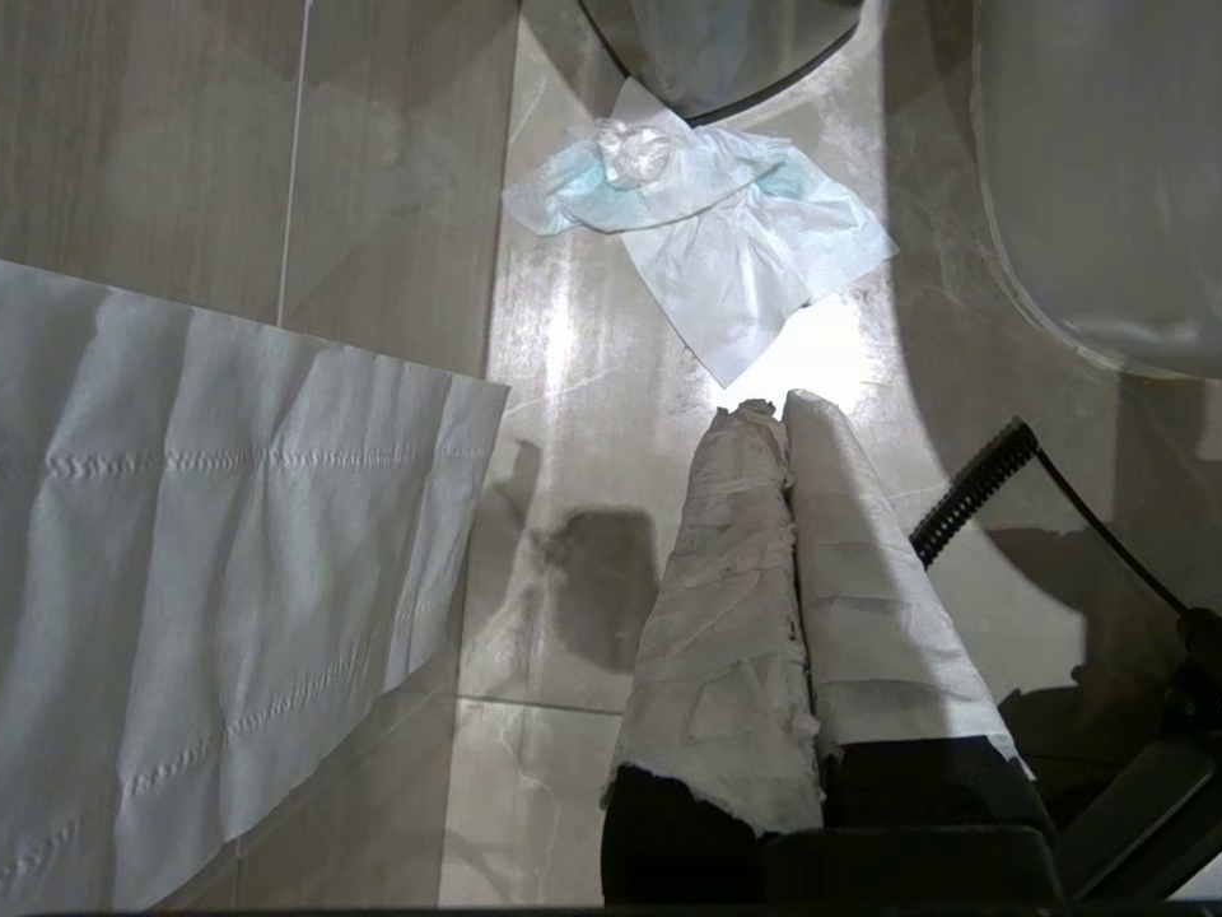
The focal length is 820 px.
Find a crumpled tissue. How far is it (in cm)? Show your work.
Location: (708, 210)
Edges: (595, 135), (809, 305)
Span in pixels = sqrt((809 - 595)^2 + (305 - 135)^2) = 273 px
True span: about 19.1 cm
Distance from the camera = focal length * true span / span in pixels = 820 * 19.1 / 273 = 57.4 cm
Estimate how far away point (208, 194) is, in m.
0.268
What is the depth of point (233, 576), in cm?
14.8
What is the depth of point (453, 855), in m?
0.585
